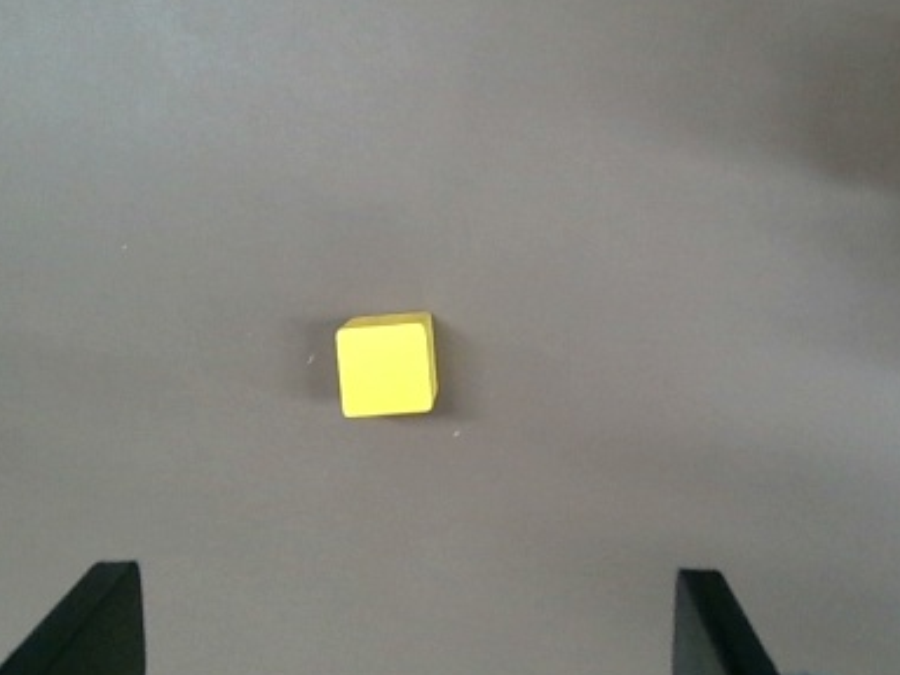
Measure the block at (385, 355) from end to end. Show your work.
Real size ≈ 5.6 cm
Edge pixels: (383, 314), (390, 415)
Apparent size = √((390 − 383)² + (415 − 314)²) = 101 px
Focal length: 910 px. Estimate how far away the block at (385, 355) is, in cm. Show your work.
Distance = focal length × real size / apparent size = 910 × 5.6 / 101 = 50.5 cm
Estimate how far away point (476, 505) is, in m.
0.550
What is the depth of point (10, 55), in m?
0.539
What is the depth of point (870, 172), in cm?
53.0
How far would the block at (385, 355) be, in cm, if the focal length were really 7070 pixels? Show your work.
Distance = focal length × real size / apparent size = 7070 × 5.6 / 101 = 392.0 cm
